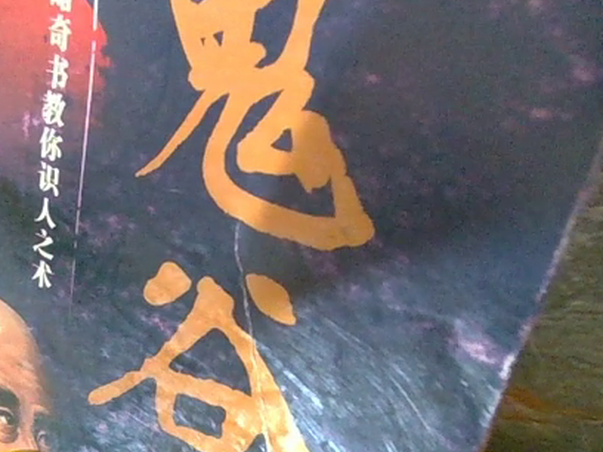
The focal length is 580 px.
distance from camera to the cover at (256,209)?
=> 7.6 cm
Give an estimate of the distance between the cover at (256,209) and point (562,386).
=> 5.2 cm
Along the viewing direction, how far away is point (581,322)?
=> 8.4 cm
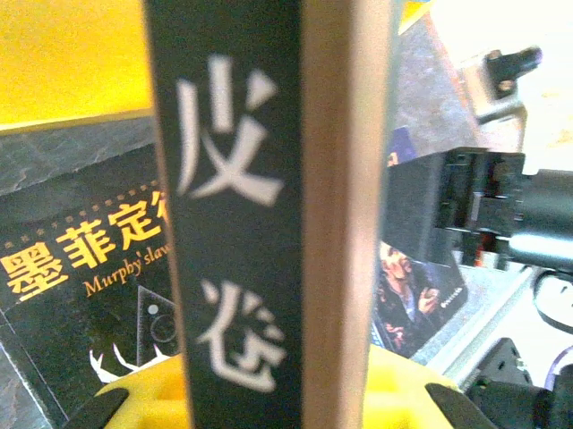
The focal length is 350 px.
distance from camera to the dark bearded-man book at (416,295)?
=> 35.9 cm
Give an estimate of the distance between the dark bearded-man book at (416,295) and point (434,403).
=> 32.7 cm
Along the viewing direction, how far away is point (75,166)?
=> 23.8 cm
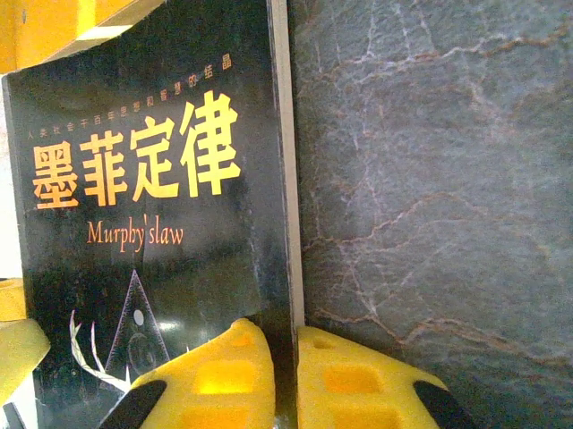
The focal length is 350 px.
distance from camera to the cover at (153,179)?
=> 10.9 cm
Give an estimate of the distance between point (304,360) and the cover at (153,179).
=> 7.2 cm
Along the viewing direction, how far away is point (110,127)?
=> 11.9 cm
